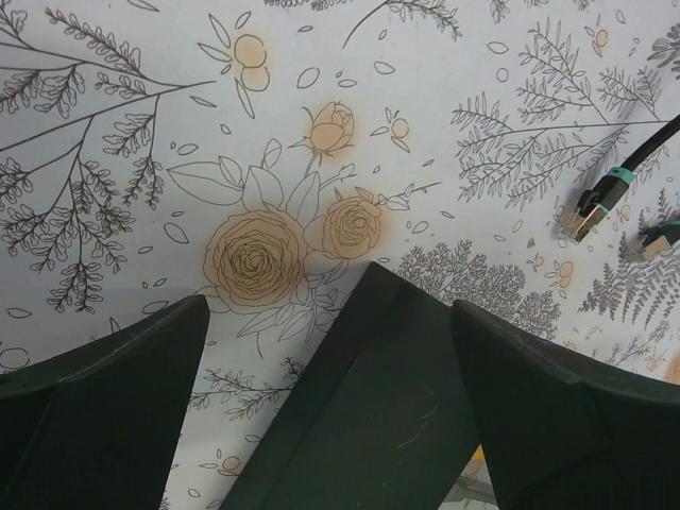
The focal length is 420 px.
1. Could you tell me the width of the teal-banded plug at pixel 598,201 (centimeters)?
1.5 cm
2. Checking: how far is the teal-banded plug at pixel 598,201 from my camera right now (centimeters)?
20.7 cm
